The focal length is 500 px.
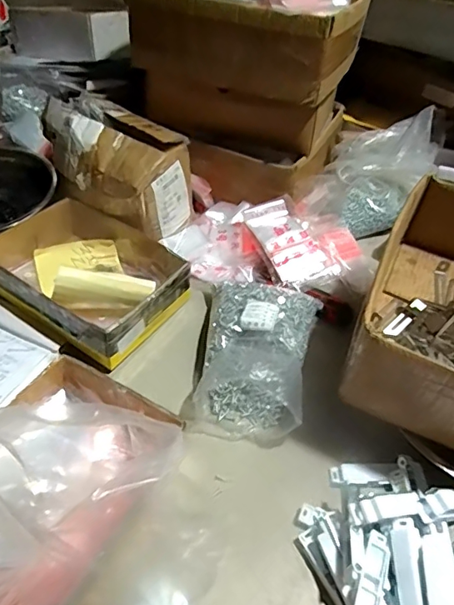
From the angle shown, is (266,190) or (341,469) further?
(266,190)

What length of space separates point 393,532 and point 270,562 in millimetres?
126

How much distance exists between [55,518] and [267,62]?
2.024 feet

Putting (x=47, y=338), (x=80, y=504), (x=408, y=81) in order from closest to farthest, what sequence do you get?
(x=80, y=504) → (x=47, y=338) → (x=408, y=81)

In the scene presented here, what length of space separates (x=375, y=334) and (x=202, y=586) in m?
0.292

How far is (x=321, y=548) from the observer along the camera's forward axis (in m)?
0.506

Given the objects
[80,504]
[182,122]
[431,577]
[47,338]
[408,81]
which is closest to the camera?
[80,504]

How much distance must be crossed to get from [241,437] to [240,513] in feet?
0.288

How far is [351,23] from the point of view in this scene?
26.89 inches

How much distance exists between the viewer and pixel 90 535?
444 millimetres

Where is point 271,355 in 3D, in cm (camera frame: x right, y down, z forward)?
(5.6, 6.6, 63.3)

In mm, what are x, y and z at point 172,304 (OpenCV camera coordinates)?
(-77, 2, 705)

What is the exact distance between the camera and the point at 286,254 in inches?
29.82

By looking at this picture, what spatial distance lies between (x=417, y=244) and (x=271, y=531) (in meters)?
0.432

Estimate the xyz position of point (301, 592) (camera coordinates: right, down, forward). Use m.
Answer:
(0.073, 0.282, 0.506)

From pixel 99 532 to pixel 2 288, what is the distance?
39.3cm

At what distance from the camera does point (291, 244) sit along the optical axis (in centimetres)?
76.3

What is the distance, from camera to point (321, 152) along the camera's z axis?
0.884 m

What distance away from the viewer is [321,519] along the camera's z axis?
1.706 ft

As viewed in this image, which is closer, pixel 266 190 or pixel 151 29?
pixel 151 29

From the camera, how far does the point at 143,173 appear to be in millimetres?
699

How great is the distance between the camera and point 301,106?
71.4cm

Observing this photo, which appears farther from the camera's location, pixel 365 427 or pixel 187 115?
pixel 187 115
